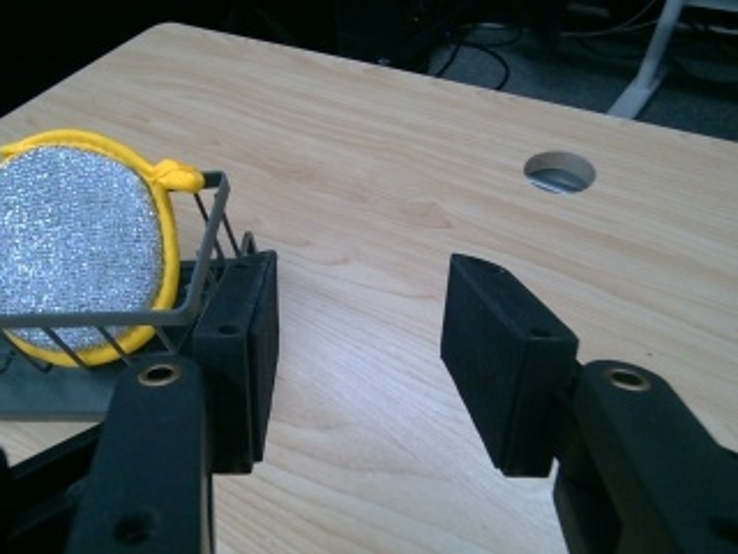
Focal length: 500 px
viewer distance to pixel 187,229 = 38 centimetres.
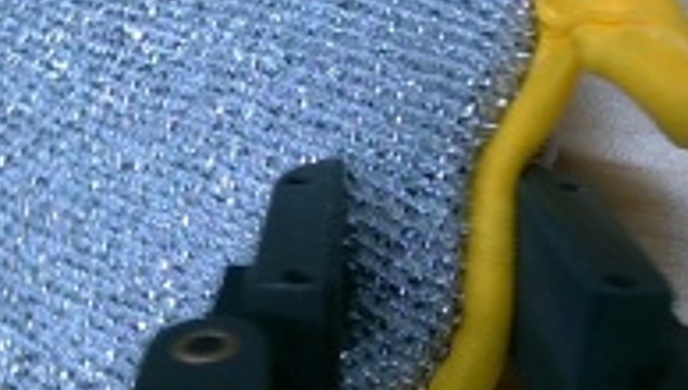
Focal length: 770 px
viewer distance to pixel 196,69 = 10 centimetres.
